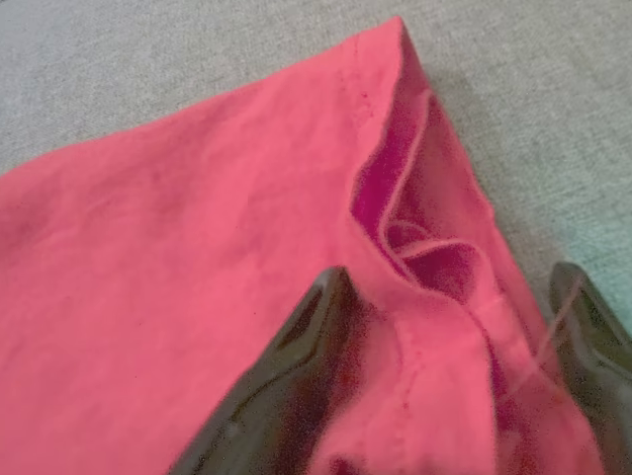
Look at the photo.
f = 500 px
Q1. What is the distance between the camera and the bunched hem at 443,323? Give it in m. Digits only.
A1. 0.085

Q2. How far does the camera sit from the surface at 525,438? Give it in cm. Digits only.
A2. 7.5

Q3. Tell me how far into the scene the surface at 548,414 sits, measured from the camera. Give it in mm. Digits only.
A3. 75

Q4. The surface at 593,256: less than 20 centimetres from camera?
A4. yes

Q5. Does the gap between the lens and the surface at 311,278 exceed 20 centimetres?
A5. no

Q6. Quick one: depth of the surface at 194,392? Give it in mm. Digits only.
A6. 106

